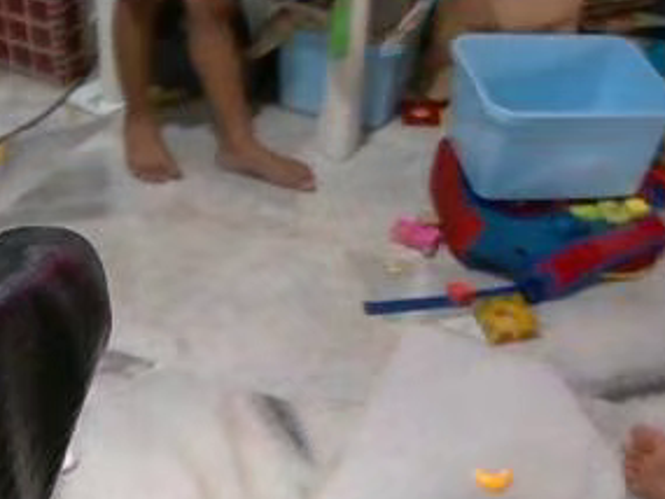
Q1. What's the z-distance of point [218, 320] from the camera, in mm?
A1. 1234 mm.

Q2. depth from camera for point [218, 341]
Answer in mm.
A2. 1206 mm.

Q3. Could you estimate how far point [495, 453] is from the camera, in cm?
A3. 110.7 cm.

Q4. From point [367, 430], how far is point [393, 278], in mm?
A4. 267 mm.

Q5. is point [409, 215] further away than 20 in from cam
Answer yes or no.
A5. Yes.

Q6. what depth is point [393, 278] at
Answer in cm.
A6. 131.7 cm.

